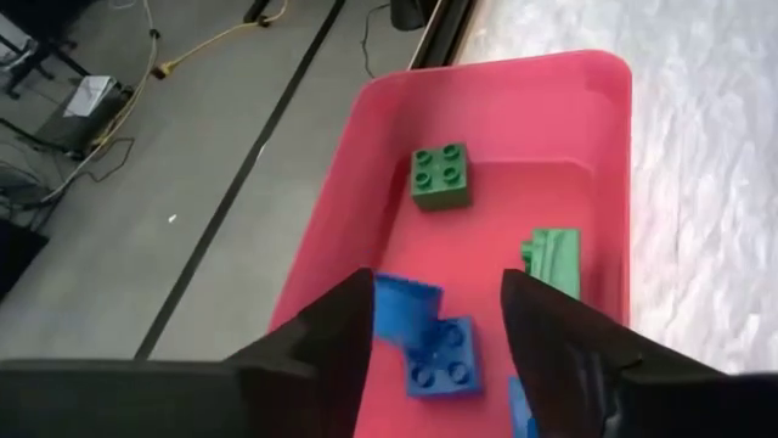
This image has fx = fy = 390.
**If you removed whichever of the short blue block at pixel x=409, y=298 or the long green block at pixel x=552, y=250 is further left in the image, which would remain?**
the long green block

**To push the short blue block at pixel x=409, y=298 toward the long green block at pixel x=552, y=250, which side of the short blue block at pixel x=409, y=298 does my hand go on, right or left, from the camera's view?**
left

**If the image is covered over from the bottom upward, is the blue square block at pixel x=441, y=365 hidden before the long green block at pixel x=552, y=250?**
yes

